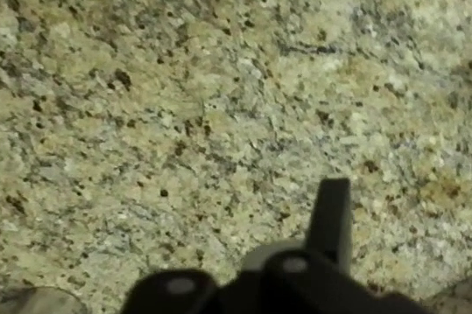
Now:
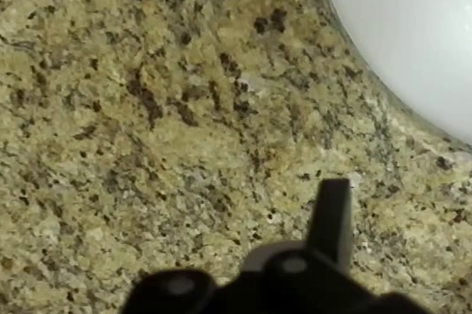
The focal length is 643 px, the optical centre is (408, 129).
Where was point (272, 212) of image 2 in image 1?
out of view
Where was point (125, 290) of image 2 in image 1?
[99, 95]
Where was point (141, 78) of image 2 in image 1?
out of view
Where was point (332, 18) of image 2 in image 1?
out of view
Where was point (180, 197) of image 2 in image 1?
out of view
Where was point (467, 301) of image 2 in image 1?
out of view
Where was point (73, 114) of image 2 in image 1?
out of view
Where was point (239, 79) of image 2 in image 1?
out of view
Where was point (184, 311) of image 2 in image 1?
on the gripper
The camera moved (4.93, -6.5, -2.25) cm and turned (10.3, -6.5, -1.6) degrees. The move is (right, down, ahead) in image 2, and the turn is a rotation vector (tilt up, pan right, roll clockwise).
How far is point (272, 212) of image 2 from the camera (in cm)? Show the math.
Match in image 1: out of view, so can't triangulate
Depth by eye ≈ 41.3 cm
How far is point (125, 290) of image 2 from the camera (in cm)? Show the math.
Match in image 1: (99, 95)
Lens distortion: small
With the camera's turn undone = (99, 95) rotated by (-10.3, 6.5, 1.6) degrees = (183, 203)
Disparity in y = 203 - 290 = -87 px
Pixels from centre = 203 - 129 = 74 px
Depth = (focal length × move down - pixels from centre × move ahead) / disparity = (643 × (-6.5) - 74 × (-2.25)) / (-87) = (-4179.5 - (-166.5)) / (-87) = -4013 / (-87) = 46.1 cm
